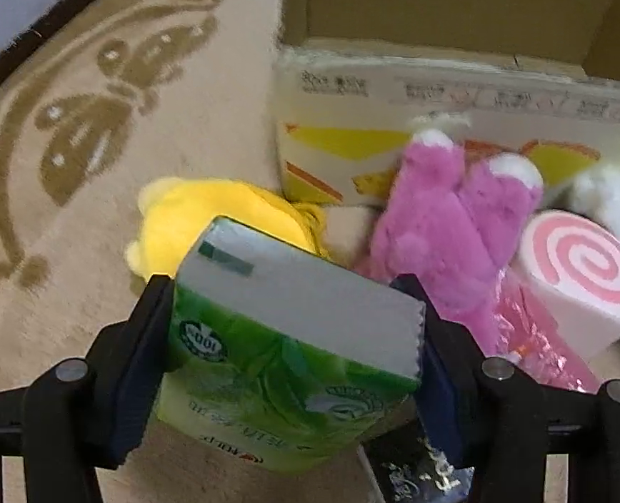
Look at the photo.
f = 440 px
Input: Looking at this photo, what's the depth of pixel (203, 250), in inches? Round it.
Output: around 4 inches
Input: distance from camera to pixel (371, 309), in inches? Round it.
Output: around 4 inches
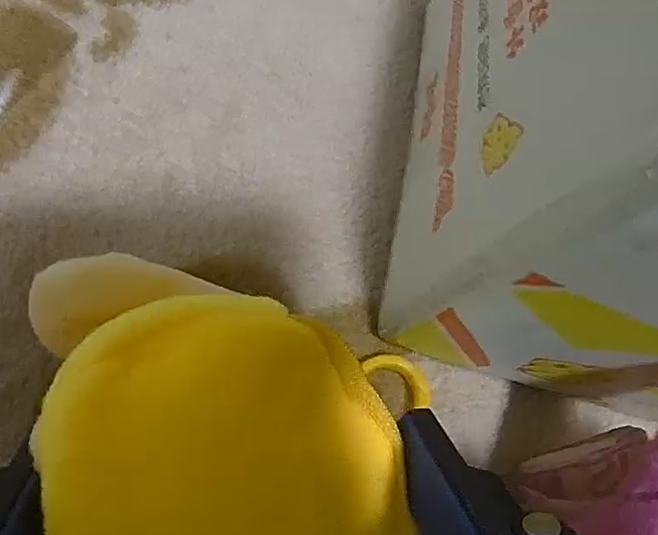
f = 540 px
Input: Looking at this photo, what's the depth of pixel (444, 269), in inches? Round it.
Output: around 4 inches
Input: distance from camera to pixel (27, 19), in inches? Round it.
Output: around 6 inches
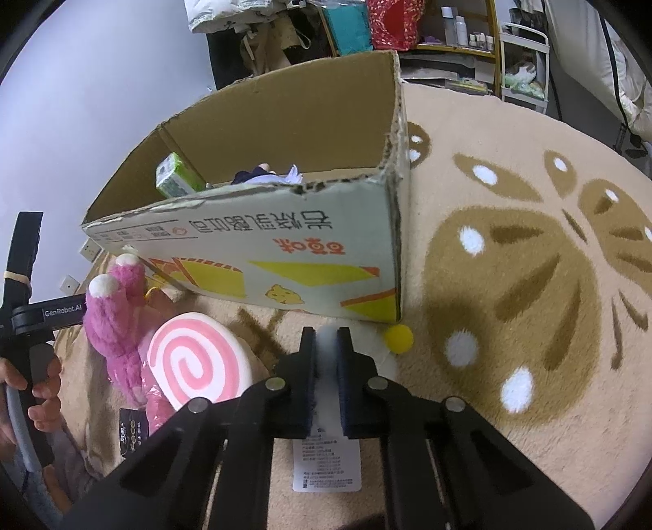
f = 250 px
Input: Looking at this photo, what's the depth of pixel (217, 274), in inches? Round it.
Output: around 5 inches
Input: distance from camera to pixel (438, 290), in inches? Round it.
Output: around 6 inches
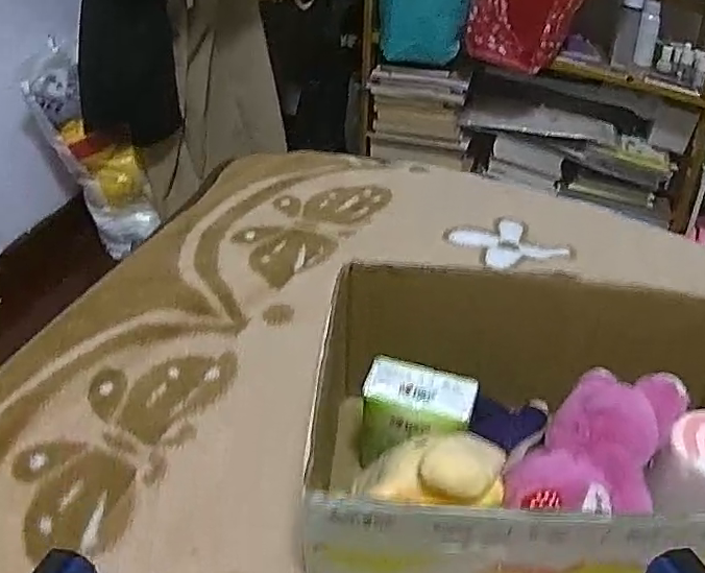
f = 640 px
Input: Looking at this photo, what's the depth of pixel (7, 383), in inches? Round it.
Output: around 17 inches
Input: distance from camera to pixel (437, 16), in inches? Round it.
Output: around 43 inches
